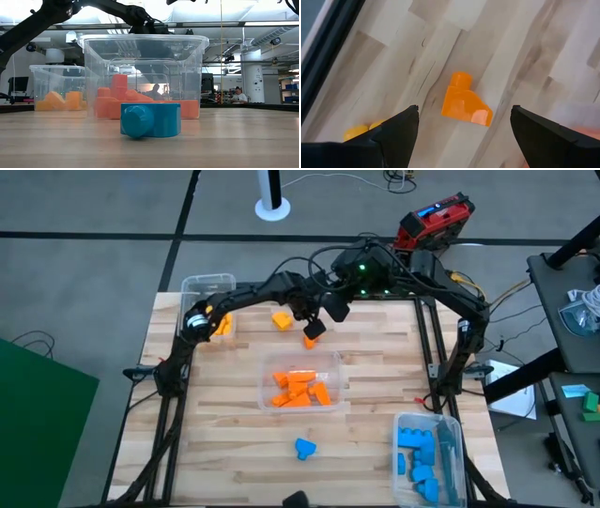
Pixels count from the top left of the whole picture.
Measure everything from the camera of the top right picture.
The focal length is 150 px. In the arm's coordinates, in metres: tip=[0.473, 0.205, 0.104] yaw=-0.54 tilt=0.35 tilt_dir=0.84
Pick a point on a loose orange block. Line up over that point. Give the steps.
Loose orange block: pixel (465, 103)
Where the gripper would land: (456, 101)
Gap right in the picture ≈ 0.011 m
Gap up in the picture ≈ -0.004 m
Picture right, in the arm's axes = (cos(yaw), sin(yaw)) = (cos(-0.54), sin(-0.54)) = (0.858, -0.514)
Picture up, in the arm's axes = (-sin(yaw), cos(yaw)) = (0.514, 0.858)
Move = gap right × picture right + gap up × picture up = 0.011 × (0.858, -0.514) + (-0.004) × (0.514, 0.858) = (0.007, -0.009) m
Goal = tip + move = (0.473, 0.205) + (0.007, -0.009) = (0.480, 0.196) m
Distance to move = √(0.007² + (-0.009)²) = 0.011 m
Lined up before the move (within 0.02 m)? 0.011 < 0.02, so yes
